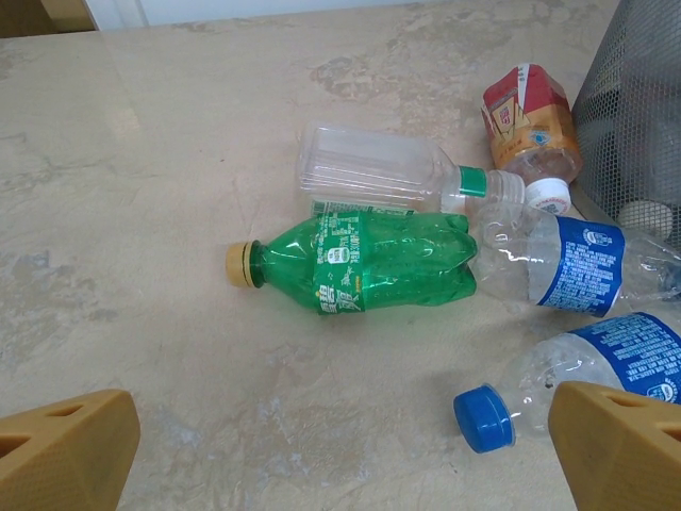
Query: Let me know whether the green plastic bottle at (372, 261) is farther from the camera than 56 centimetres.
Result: No.
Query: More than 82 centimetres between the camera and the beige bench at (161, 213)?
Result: No.
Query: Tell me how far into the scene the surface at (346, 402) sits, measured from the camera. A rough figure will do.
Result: 25 centimetres.
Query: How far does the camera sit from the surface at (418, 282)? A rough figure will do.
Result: 25 centimetres.
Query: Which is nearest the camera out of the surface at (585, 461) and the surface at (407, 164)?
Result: The surface at (585, 461).
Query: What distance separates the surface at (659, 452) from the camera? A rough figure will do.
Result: 6 centimetres.
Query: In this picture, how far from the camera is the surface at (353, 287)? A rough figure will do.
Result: 25 centimetres.
